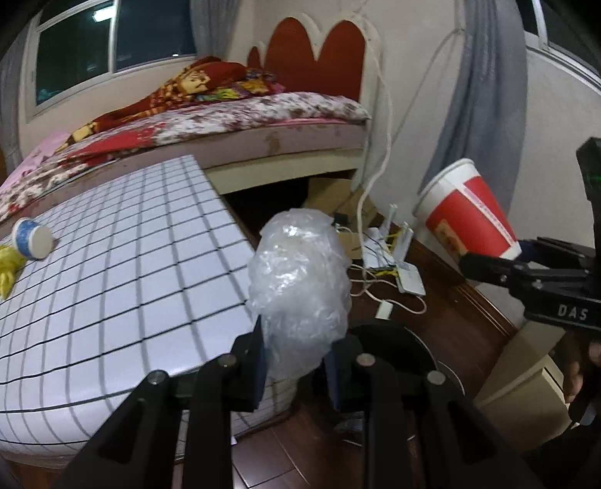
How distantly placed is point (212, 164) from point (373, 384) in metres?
0.691

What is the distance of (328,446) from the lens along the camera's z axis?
0.387 metres

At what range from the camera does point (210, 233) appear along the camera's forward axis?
0.839 feet

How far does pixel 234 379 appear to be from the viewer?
68mm

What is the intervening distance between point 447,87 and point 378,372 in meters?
0.892

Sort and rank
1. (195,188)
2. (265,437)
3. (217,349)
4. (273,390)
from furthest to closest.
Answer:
1. (265,437)
2. (195,188)
3. (273,390)
4. (217,349)

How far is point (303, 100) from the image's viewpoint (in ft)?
2.376

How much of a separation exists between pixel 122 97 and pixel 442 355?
2.486 metres

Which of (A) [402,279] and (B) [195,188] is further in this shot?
(A) [402,279]

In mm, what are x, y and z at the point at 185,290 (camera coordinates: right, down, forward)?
(-102, 40, 189)

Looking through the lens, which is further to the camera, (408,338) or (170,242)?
(408,338)

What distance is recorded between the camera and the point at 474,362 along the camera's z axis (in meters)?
0.537

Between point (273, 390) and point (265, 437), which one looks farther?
point (265, 437)

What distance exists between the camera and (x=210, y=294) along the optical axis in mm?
187

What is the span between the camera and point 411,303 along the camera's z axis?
73.6 centimetres

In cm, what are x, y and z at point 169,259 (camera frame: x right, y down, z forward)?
(-13.6, 1.5, 21.9)

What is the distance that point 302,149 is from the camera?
77.7 cm

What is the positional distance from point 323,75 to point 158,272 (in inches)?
45.66

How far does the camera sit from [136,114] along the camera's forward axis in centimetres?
100.9

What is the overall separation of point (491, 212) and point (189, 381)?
0.210m

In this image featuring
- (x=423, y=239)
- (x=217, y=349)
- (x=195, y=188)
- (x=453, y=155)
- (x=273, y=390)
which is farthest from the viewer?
(x=423, y=239)

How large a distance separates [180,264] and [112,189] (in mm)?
359

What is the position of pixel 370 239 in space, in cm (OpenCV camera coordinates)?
(28.8, -2.0, 94.6)
